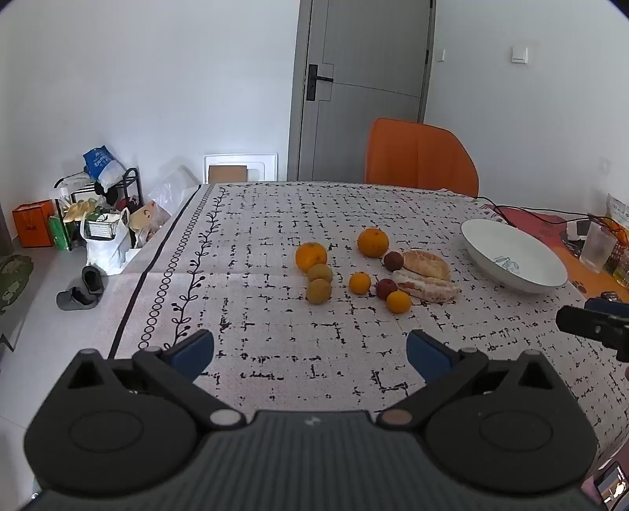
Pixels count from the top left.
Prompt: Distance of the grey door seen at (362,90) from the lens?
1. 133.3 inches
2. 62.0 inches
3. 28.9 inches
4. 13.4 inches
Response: 2

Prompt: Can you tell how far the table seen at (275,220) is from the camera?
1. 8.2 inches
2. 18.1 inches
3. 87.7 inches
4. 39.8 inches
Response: 2

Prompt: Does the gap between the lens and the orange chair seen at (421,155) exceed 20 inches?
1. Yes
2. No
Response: 1

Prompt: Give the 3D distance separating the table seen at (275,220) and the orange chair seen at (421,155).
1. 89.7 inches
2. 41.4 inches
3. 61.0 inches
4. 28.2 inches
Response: 4

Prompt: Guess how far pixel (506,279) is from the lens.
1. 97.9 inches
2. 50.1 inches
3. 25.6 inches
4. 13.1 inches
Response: 4

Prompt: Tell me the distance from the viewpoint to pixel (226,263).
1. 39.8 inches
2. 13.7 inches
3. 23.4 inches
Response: 2

